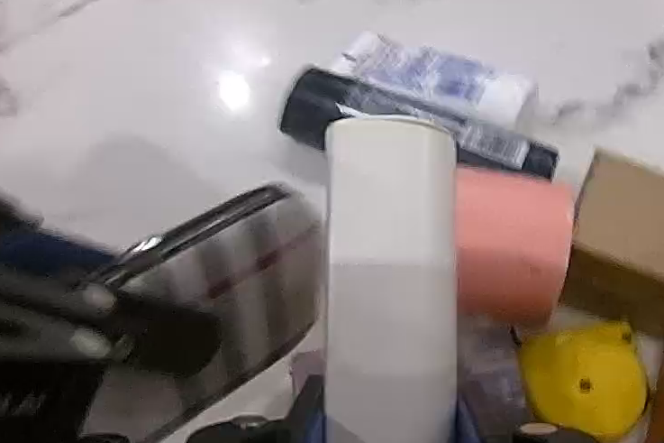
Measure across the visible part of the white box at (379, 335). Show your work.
Physical span ≈ 2.5 cm
Edge pixels: (325, 335), (457, 336)
Span in pixels = √((457 - 325)² + (336 - 335)²) = 132 px
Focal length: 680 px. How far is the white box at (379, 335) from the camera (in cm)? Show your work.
Depth = focal length × physical span / span in pixels = 680 × 2.5 / 132 = 12.9 cm
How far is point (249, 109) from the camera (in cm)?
36.6
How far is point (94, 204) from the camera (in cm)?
32.4
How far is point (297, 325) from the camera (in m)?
0.20
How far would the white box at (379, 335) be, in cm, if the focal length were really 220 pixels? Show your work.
Depth = focal length × physical span / span in pixels = 220 × 2.5 / 132 = 4.2 cm
